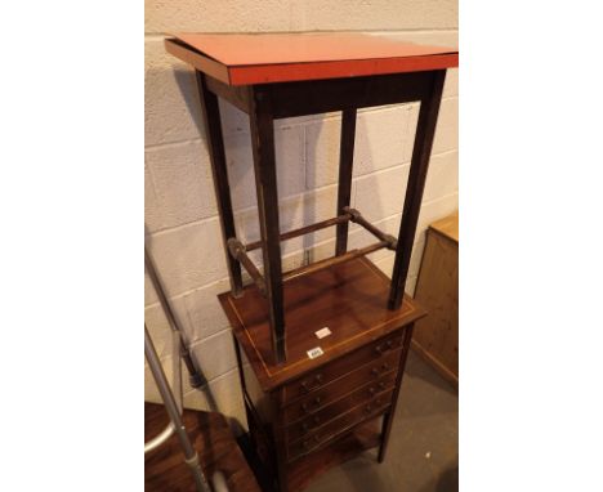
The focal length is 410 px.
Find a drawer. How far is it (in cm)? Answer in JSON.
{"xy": [342, 367], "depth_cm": 106.6}
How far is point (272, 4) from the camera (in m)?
0.922
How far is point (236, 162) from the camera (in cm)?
105.0
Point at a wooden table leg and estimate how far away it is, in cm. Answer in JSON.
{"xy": [267, 214], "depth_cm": 78.0}
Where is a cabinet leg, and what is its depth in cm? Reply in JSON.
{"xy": [394, 394], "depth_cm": 129.1}
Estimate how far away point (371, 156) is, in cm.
131.4
